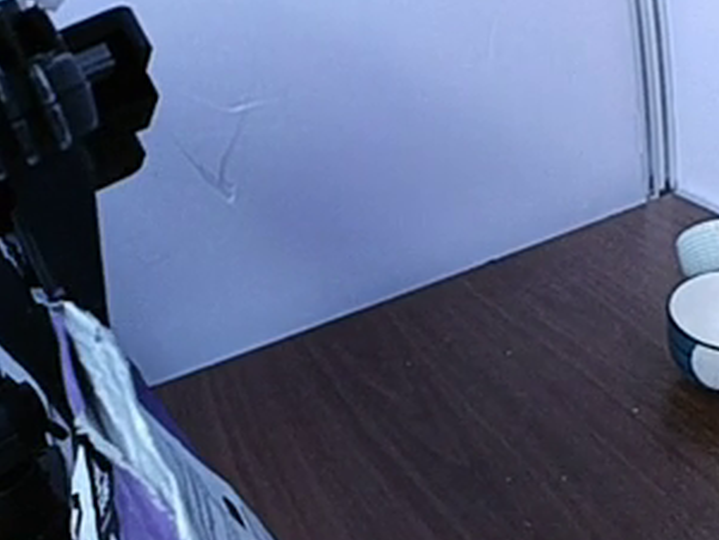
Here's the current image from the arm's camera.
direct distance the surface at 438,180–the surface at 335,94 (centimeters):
14.5
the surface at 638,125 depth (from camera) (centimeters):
91.0
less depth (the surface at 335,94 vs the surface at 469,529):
surface at 469,529
